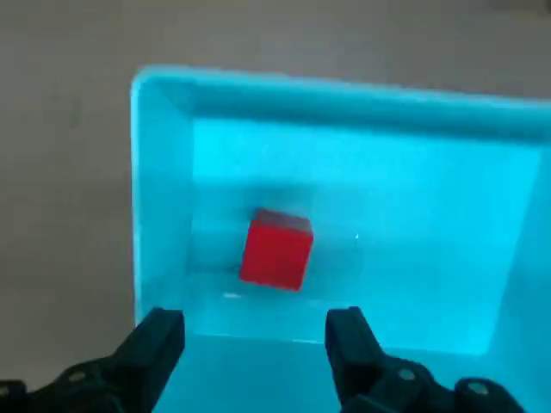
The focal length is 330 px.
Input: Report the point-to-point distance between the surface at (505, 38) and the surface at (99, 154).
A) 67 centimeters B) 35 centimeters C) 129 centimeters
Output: B
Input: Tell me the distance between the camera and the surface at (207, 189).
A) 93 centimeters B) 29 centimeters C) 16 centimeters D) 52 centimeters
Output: B
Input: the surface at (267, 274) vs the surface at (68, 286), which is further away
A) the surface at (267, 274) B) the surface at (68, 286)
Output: B
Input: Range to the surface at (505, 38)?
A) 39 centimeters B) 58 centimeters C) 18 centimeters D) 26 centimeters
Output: D
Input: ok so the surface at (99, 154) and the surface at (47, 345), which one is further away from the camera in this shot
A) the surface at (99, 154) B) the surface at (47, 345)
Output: B
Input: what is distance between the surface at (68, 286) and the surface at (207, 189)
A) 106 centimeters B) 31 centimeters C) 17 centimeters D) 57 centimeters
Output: C
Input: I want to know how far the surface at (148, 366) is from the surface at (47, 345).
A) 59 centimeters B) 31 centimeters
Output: B
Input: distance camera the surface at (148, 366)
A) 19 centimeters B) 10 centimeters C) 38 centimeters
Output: B
